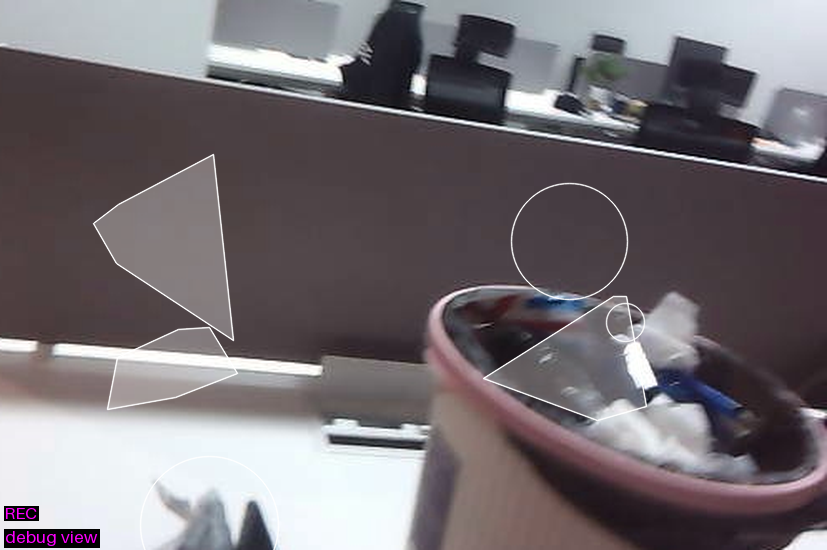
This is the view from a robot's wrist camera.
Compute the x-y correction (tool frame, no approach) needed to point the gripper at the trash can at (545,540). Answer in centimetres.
14.4 cm right and 29.3 cm down to line up with the trash can at (545,540).

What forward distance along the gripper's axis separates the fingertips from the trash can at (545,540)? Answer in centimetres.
About 23.4 cm.

